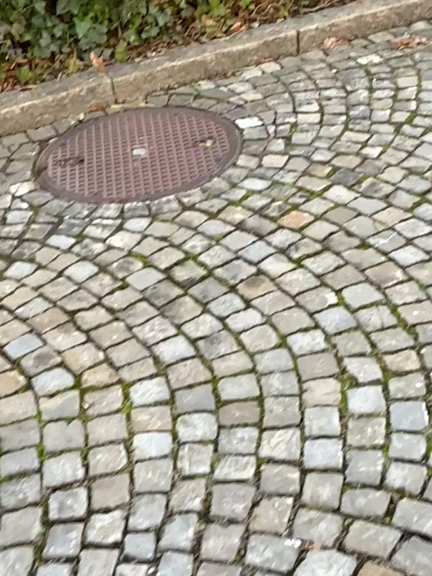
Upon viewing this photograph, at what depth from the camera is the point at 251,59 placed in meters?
4.06

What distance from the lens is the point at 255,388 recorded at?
2344 millimetres

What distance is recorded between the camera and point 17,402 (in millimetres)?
2403

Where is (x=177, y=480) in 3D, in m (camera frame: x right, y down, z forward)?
(-0.08, 0.42, 2.11)

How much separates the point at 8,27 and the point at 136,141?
746 millimetres

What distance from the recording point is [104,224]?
3.10 meters

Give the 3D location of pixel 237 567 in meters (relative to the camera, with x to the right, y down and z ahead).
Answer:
(0.04, 0.55, 1.89)

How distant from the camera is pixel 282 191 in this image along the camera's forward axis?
317 centimetres

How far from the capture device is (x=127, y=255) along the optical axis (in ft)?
9.59

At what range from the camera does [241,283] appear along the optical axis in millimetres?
2733

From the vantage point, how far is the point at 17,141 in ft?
12.2

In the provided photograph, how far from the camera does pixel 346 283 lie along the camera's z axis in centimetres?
269

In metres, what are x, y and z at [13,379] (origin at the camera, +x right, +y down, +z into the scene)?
(-0.52, 0.23, 2.48)
